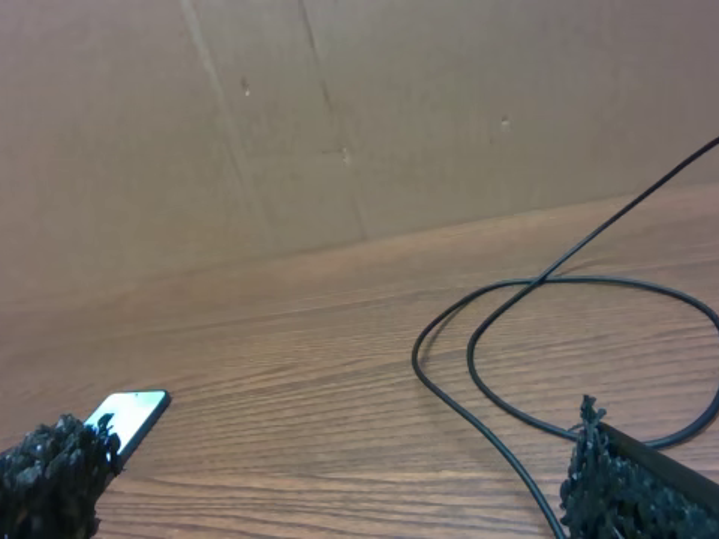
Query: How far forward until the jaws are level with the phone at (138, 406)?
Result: 27.9 centimeters
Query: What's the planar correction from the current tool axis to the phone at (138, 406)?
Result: Left: 18.9 centimeters, down: 23.1 centimeters
